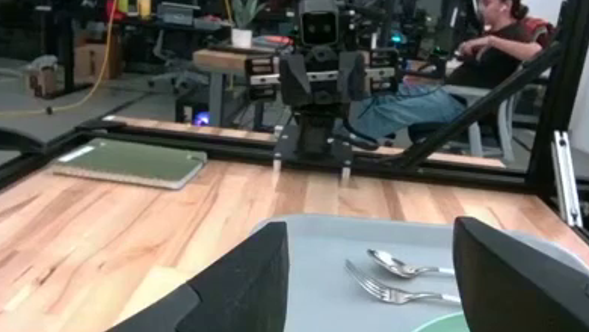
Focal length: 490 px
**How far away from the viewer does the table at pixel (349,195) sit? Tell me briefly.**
Around 68.6cm.

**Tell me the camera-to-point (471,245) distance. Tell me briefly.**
Roughly 9.2cm.

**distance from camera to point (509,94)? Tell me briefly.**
Roughly 71.5cm.

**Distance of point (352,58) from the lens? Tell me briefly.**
It's roughly 55.3cm from the lens.

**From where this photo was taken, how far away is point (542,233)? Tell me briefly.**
The camera is 61.9cm from point (542,233).

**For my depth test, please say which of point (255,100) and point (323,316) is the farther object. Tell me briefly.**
Point (255,100), I'd say.

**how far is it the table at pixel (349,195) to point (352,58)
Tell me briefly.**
That's roughly 21.2cm.

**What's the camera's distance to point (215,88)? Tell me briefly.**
It's 217.0cm away.

